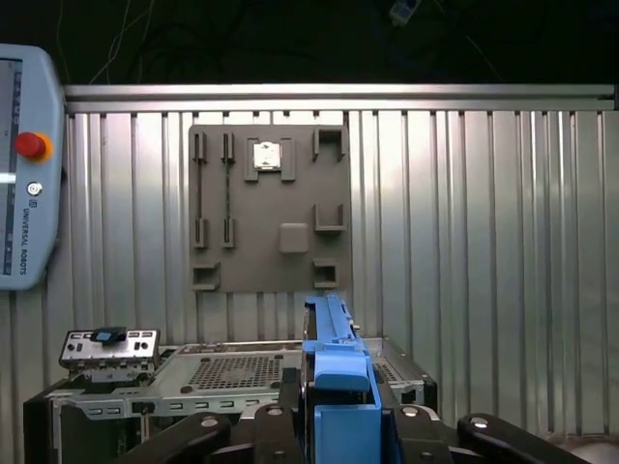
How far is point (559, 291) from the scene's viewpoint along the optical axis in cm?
52.9

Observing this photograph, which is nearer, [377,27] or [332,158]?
[332,158]

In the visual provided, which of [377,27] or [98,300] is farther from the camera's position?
[377,27]

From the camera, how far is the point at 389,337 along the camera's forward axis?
0.507 meters

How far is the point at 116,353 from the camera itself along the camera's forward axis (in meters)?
0.364

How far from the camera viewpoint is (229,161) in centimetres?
49.0

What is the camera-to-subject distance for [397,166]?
20.35 inches

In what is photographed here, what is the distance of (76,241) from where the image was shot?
1.620ft

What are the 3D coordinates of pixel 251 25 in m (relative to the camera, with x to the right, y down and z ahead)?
(-0.201, -0.740, 1.328)

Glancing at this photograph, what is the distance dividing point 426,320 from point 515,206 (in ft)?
0.659

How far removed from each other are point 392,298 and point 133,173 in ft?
1.246

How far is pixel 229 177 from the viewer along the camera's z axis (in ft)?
1.616

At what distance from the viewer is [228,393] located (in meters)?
0.335

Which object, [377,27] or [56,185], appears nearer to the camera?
[56,185]

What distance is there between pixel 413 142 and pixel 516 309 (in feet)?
0.892

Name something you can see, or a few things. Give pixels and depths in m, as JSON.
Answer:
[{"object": "grey fixture plate", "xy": [271, 209], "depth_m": 0.496}, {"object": "disk", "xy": [329, 333], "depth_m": 0.164}, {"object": "teach pendant", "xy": [24, 164], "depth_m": 0.454}]

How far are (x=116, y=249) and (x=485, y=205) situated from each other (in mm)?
498

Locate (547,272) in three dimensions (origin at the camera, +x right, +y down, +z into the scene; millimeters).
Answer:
(332, 49, 529)
